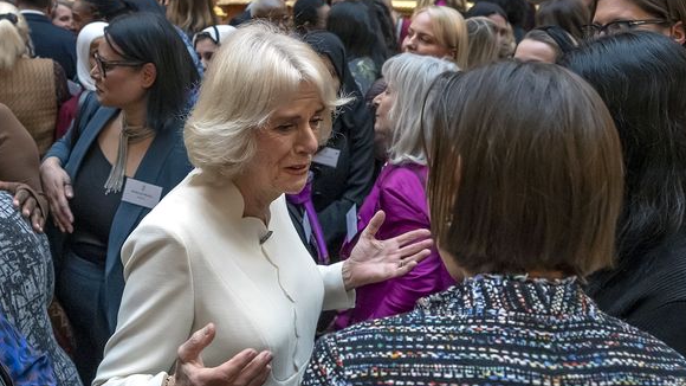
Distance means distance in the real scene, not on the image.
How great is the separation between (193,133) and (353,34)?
3102 mm

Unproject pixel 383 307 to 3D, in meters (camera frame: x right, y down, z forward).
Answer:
(0.14, 0.39, 2.68)

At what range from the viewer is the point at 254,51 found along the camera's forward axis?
1879 millimetres

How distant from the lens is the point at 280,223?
2.13m

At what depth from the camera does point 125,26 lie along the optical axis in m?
2.98

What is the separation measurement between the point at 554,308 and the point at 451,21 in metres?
3.36

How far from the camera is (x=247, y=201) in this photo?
198cm

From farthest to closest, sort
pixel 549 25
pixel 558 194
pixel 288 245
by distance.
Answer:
pixel 549 25, pixel 288 245, pixel 558 194

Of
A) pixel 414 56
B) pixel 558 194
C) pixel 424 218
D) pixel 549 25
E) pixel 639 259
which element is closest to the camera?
pixel 558 194

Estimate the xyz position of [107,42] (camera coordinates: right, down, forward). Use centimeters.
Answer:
(-89, -57, 298)

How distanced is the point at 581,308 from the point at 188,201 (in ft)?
3.34

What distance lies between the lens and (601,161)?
3.63 feet

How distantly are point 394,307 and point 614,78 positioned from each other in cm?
120

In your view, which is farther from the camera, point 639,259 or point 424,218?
point 424,218

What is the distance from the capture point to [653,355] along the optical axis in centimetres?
108

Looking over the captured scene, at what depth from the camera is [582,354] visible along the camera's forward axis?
1.03m

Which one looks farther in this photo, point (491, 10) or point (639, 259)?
point (491, 10)

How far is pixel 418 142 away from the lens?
2.80 metres

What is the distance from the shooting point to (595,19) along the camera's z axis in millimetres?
2724

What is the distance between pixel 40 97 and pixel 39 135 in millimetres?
210

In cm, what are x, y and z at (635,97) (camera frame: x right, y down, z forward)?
(61, -20, 168)

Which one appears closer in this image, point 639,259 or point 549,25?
point 639,259

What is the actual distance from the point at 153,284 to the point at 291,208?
1.50 m
